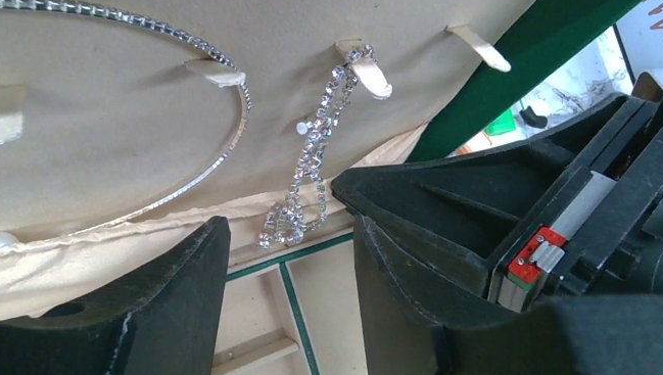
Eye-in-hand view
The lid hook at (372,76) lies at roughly 11.0 cm from the camera.
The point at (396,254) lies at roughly 10.8 cm from the camera.
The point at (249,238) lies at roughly 19.8 cm from the camera.
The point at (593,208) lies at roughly 13.7 cm from the camera.
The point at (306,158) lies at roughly 16.0 cm from the camera.
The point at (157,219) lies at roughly 16.4 cm from the camera.
